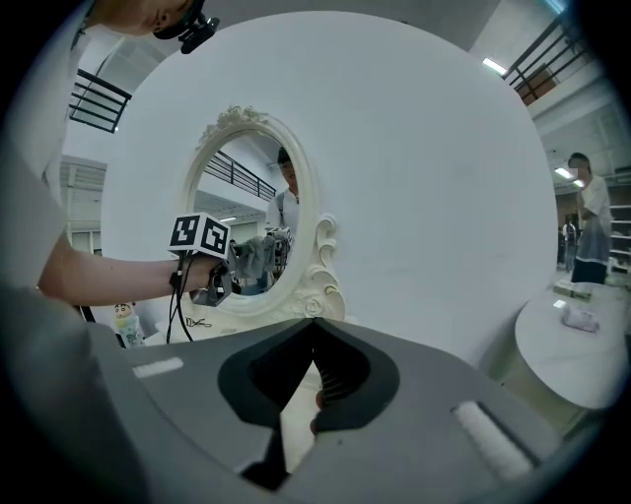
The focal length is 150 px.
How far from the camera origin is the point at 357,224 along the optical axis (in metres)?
0.368

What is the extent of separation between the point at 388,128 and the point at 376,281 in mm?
435

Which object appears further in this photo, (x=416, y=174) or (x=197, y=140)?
(x=197, y=140)

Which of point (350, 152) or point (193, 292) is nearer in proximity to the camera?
point (193, 292)

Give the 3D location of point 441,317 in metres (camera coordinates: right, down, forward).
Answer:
(0.396, 0.220, 0.361)

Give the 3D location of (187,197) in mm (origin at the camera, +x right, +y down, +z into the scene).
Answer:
(-488, -193, 454)

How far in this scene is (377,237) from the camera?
1.198ft

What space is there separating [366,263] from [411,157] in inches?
12.65

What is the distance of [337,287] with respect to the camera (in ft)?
1.239

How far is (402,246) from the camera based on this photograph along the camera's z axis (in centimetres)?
35.9

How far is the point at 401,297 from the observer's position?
370mm

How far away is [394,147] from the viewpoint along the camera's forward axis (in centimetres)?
33.7

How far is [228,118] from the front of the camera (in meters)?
0.363

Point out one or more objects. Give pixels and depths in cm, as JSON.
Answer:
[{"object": "cloth", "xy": [252, 259], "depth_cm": 35.5}]

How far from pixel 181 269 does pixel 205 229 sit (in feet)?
0.243

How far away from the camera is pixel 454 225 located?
336 millimetres

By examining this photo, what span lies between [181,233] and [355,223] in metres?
0.363

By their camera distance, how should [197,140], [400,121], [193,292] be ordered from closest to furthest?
[193,292] < [400,121] < [197,140]
